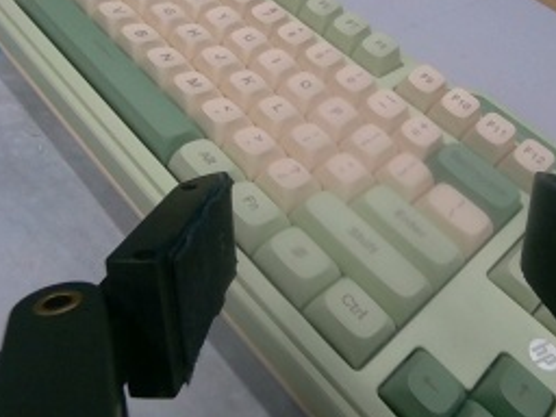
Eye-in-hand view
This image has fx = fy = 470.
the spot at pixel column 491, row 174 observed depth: 6.7 inches
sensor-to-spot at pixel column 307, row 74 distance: 7.8 inches
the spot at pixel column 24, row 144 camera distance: 7.7 inches
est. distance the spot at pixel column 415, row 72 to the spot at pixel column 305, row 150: 2.8 inches
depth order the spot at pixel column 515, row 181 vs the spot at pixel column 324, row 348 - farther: The spot at pixel column 515, row 181
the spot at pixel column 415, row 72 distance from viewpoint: 7.9 inches
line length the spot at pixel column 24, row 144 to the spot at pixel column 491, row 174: 7.1 inches
